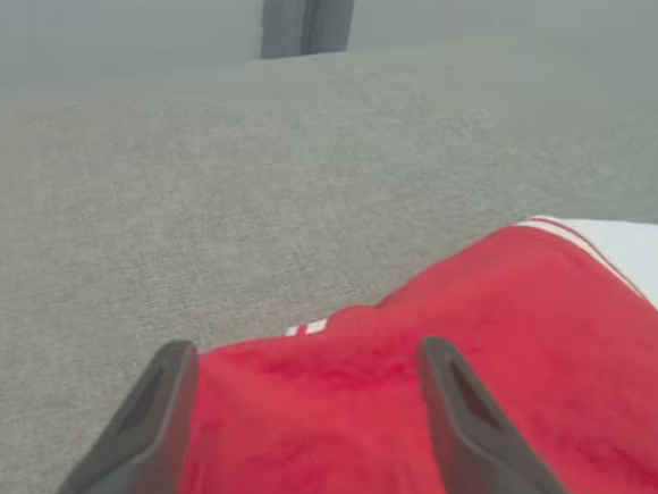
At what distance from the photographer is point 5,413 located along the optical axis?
0.587 feet

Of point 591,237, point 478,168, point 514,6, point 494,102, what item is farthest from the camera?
point 514,6

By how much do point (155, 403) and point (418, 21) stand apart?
0.739 meters

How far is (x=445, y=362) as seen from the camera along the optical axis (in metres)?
0.094

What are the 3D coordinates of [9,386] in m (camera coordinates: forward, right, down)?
(0.185, -0.110, 0.048)

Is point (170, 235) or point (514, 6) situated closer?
point (170, 235)

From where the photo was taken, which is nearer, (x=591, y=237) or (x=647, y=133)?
(x=591, y=237)

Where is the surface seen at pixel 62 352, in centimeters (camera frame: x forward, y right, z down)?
(19.5, -9.6, 3.8)

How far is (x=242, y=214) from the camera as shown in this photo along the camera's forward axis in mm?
245

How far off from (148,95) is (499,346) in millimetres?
222

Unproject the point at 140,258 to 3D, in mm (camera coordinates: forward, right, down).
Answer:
(224, -77, 5)

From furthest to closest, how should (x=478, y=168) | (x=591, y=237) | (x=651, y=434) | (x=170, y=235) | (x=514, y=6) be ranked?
(x=514, y=6) → (x=478, y=168) → (x=170, y=235) → (x=591, y=237) → (x=651, y=434)

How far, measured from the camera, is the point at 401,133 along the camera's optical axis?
29.1 cm

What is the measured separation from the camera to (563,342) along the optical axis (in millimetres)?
173

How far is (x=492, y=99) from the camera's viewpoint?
1.054 ft

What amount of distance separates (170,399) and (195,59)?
60.5cm

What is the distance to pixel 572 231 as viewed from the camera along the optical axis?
0.656 feet

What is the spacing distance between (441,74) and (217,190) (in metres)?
0.161

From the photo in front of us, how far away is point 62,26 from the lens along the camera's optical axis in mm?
539

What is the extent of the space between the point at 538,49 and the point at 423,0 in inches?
15.46

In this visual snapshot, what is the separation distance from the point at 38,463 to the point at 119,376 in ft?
0.121

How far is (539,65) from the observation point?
35.5 cm

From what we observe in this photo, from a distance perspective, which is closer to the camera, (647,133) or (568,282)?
(568,282)
